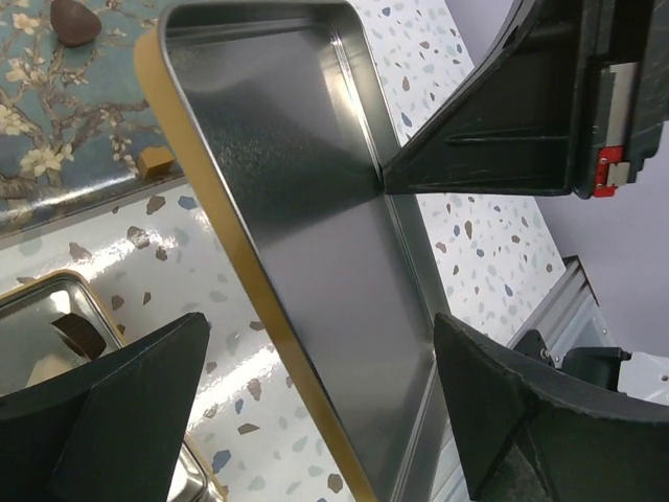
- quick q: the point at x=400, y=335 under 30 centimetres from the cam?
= Yes
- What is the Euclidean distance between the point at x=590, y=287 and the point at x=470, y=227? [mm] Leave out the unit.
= 310
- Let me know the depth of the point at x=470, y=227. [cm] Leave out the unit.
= 55.5
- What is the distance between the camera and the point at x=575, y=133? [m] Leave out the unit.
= 0.158
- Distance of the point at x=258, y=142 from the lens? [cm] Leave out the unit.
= 12.2
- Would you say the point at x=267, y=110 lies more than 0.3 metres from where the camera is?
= No
